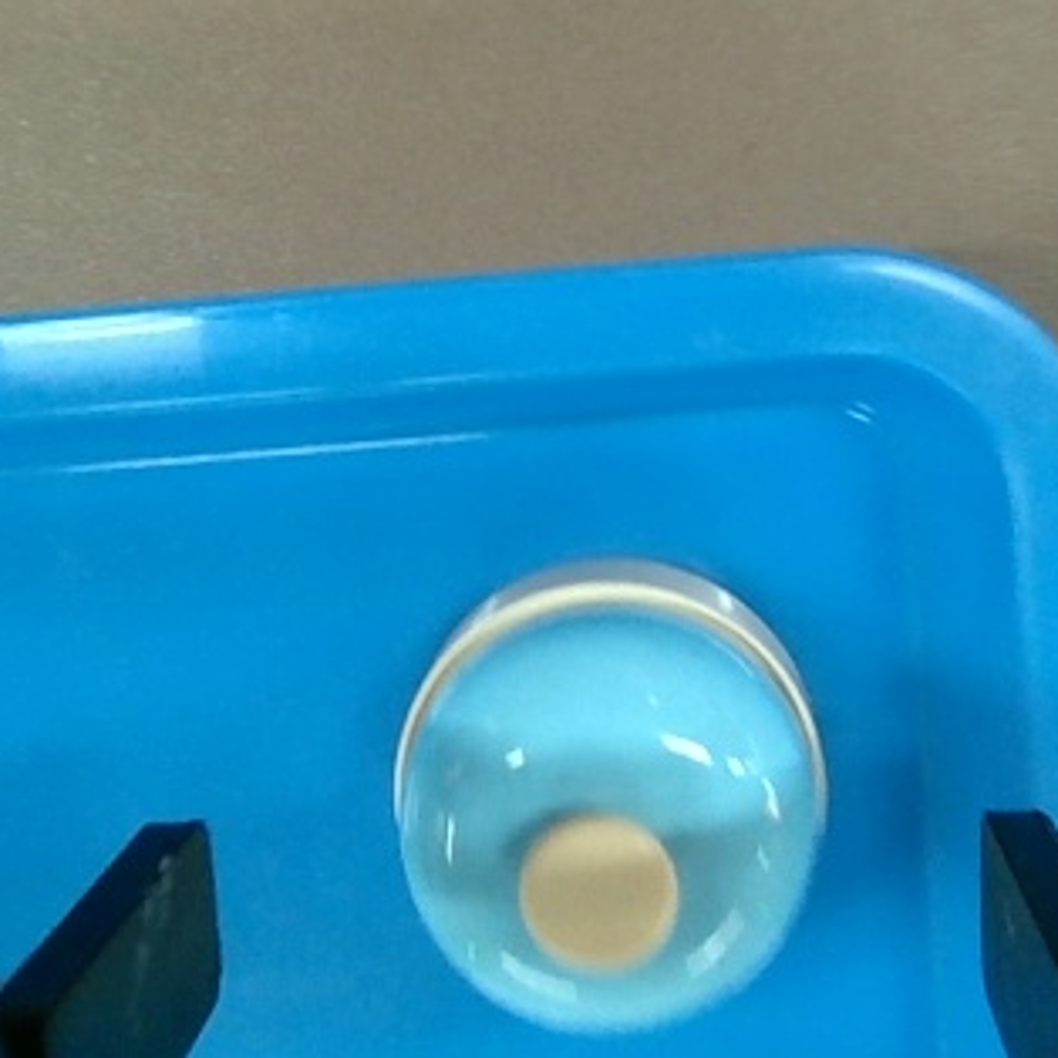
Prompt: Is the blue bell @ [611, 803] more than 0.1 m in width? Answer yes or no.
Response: no

